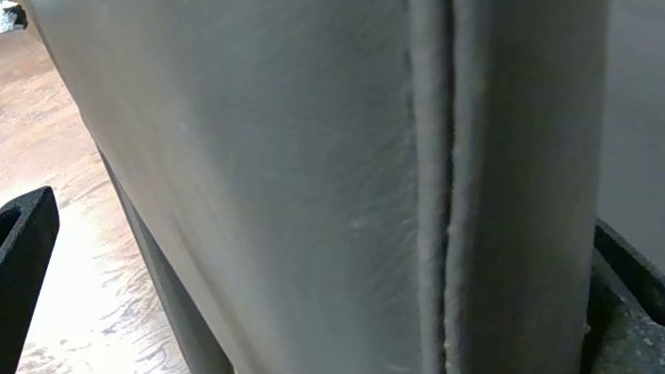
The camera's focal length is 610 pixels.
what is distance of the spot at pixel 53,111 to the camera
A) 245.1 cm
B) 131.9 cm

B)

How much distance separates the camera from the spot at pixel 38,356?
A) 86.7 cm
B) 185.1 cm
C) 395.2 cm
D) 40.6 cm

A)

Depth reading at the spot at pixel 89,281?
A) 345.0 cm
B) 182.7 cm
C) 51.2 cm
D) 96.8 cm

D)

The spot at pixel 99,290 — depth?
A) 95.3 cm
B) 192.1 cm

A)

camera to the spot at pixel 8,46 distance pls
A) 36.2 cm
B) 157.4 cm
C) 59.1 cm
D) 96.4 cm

B)

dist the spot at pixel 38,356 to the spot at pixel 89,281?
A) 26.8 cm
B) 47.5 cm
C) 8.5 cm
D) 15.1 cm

D)

